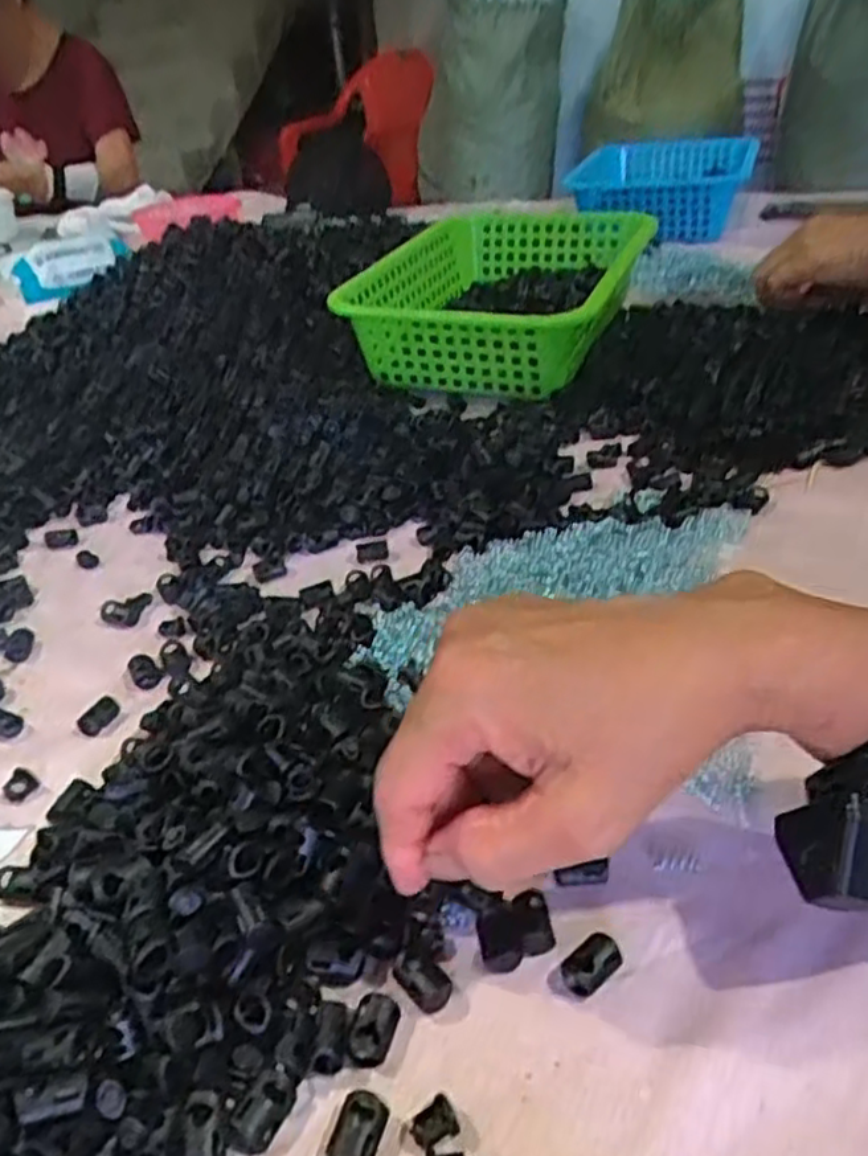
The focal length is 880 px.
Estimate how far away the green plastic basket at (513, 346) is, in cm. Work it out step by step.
Edge pixels: (327, 300), (624, 300)
Physical size ≈ 26.7 cm
Size in pixels = 624 - 327 = 297 px
Depth = focal length × physical size / size in pixels = 880 × 26.7 / 297 = 79.1 cm
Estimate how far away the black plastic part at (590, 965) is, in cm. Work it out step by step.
Edge pixels: (565, 989), (615, 942)
Physical size ≈ 2.3 cm
Size in pixels = √((615 - 565)² + (989 - 942)²) = 69 px
Depth = focal length × physical size / size in pixels = 880 × 2.3 / 69 = 29.3 cm
